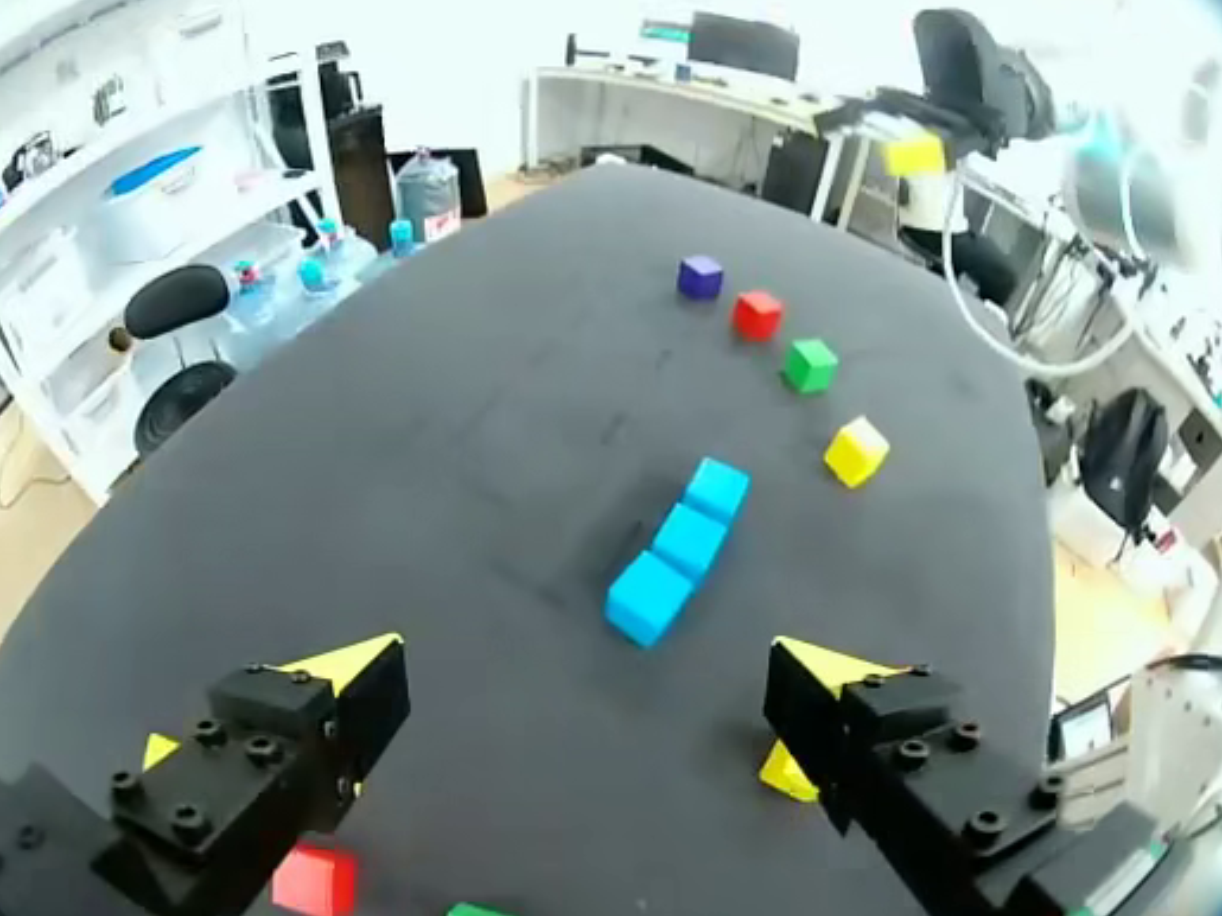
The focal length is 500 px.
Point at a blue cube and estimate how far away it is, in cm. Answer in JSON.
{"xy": [648, 594], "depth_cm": 22.8}
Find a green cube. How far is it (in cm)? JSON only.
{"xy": [812, 361], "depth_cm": 35.2}
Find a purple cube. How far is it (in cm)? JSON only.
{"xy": [701, 274], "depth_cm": 42.5}
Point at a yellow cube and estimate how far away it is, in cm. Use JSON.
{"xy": [860, 449], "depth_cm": 29.7}
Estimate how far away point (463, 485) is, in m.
0.30
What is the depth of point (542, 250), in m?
0.49
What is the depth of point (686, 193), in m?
0.65
